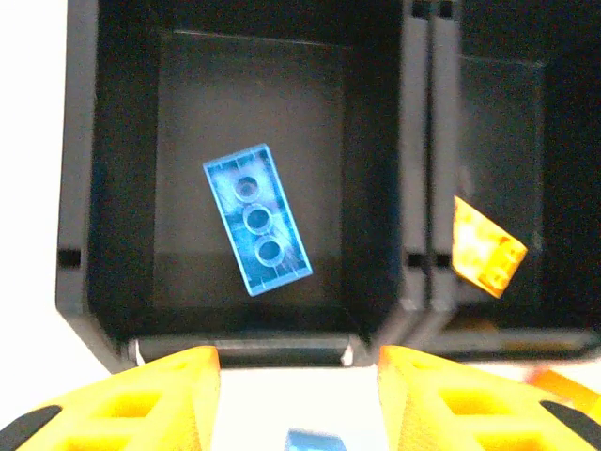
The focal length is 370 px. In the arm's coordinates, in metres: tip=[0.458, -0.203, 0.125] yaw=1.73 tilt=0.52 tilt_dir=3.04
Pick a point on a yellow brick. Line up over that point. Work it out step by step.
Yellow brick: pixel (485, 249)
Spot straight below the gripper: (268, 303)
Gap right in the image ≈ 0.112 m
Gap up in the image ≈ 0.028 m
Image right, in the arm's axes = (cos(yaw), sin(yaw)) = (cos(1.73), sin(1.73)) = (-0.159, 0.987)
Image up, in the arm's axes = (-sin(yaw), cos(yaw)) = (-0.987, -0.159)
Move = gap right × image right + gap up × image up = 0.112 × (-0.159, 0.987) + 0.028 × (-0.987, -0.159) = (-0.045, 0.106) m
Target = tip + move = (0.458, -0.203) + (-0.045, 0.106) = (0.413, -0.097) m
Distance to move = √((-0.045)² + 0.106²) = 0.115 m
Lined up already (within 0.02 m)? 0.115 ≥ 0.02, so no
